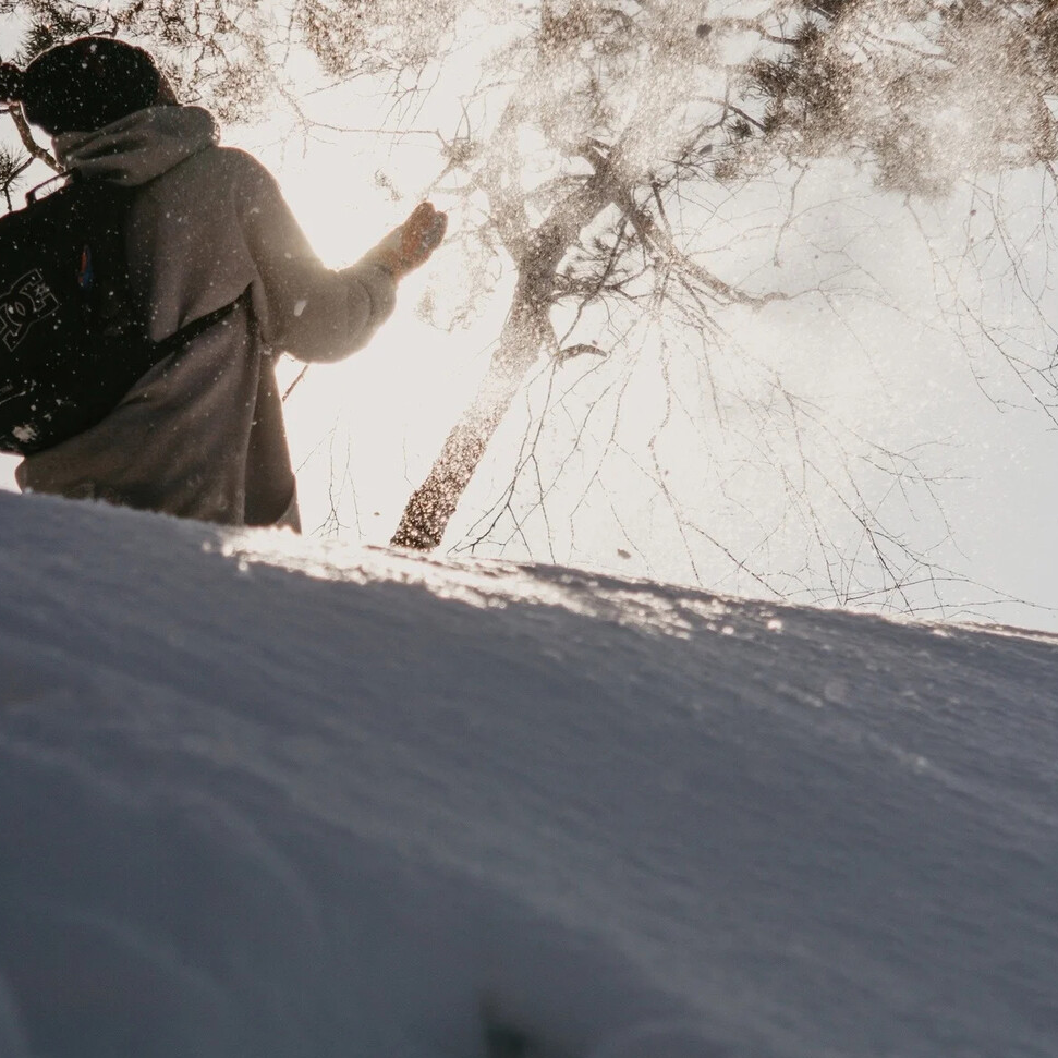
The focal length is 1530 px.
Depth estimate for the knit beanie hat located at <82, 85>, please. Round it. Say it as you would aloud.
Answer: Two hundred forty-two centimetres
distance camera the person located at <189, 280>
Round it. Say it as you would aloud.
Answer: Two hundred forty-one centimetres
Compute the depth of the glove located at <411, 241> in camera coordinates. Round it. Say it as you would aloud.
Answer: Two hundred seventy-four centimetres
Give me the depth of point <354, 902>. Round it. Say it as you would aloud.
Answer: One hundred twenty-seven centimetres
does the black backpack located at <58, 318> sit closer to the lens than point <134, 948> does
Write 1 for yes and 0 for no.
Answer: 0
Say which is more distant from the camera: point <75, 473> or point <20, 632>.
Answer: Point <75, 473>
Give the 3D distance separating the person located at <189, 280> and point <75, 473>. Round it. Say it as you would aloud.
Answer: Thirty-five centimetres
